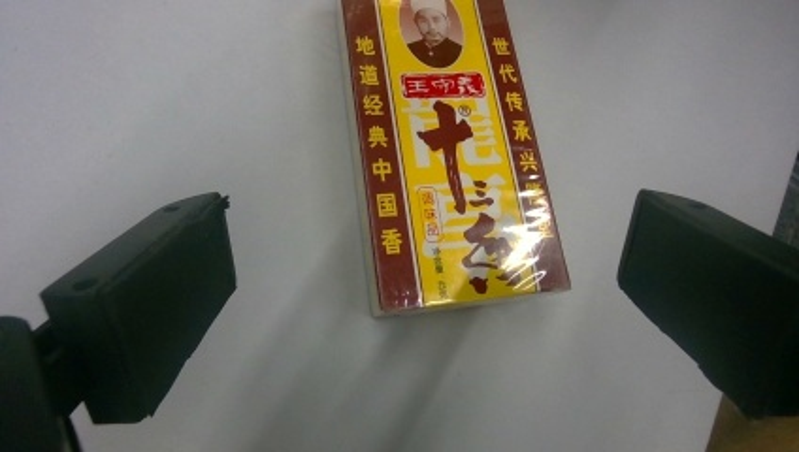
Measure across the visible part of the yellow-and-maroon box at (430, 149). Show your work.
True size: about 5.9 cm
Endpoints: (355, 159), (535, 136)
Apparent size = sqrt((535 - 355)^2 + (159 - 136)^2) = 181 px
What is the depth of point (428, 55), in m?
0.135
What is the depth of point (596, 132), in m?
0.170
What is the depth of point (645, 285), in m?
0.082
